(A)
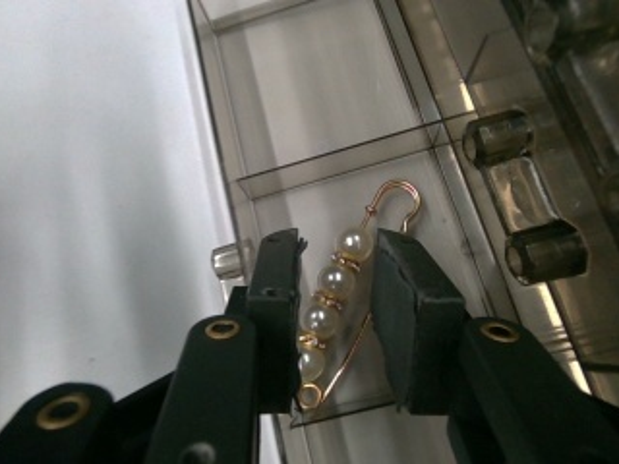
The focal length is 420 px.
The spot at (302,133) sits 6 in from the camera.
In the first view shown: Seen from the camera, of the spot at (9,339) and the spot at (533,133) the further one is the spot at (9,339).
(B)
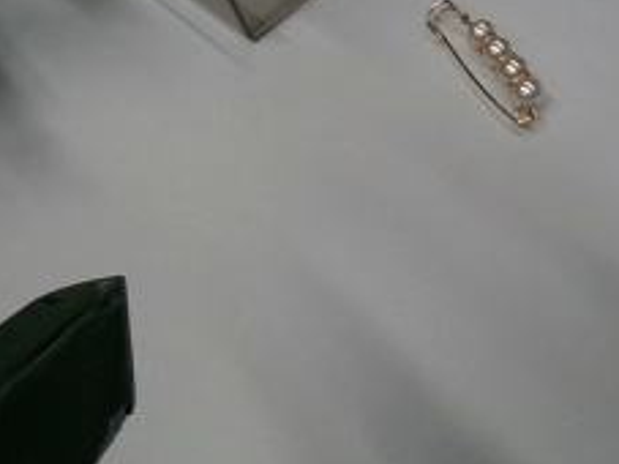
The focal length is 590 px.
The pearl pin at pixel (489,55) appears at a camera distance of 9 in.
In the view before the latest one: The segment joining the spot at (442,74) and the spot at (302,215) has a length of 3 in.
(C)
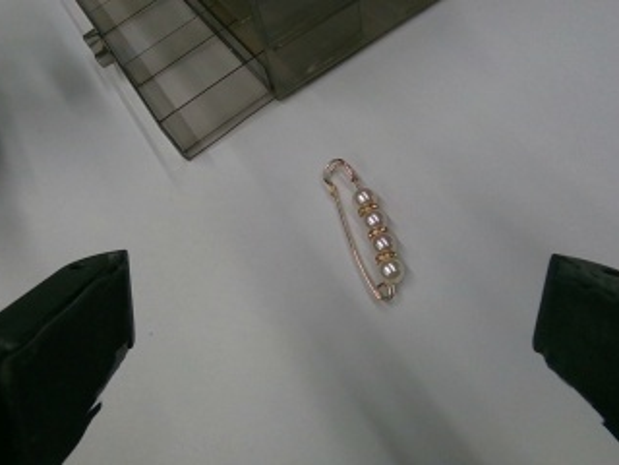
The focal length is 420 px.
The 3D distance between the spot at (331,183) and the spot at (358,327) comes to 3 in.
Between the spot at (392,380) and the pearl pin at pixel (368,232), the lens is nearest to the spot at (392,380).
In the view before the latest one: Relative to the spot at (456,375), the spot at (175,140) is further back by 4 in.
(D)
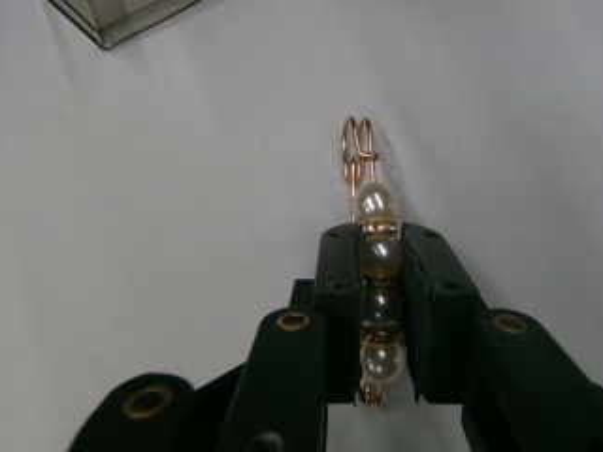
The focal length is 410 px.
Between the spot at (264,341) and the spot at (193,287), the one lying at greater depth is the spot at (193,287).
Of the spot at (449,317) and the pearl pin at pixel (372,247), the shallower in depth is the spot at (449,317).
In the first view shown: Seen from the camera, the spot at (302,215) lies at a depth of 6 in.
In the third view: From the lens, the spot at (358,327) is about 7 in away.
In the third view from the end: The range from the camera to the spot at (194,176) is 10 in.
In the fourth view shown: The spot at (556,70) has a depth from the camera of 5 in.
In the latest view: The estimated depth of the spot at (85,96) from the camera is 5 in.
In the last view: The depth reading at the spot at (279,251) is 5 in.
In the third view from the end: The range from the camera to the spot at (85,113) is 11 in.
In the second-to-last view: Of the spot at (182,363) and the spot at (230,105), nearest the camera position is the spot at (182,363).
